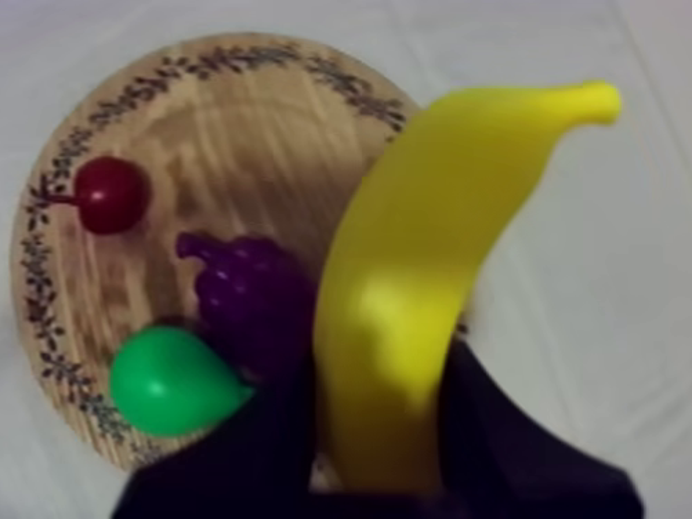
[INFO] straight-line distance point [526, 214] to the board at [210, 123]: 226 millimeters.
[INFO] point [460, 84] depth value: 365 millimeters.
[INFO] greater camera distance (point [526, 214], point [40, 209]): Point [526, 214].
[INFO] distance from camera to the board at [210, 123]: 338 millimeters.
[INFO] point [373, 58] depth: 358 millimeters.
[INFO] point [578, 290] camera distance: 364 millimeters.
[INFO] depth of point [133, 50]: 335 millimeters.
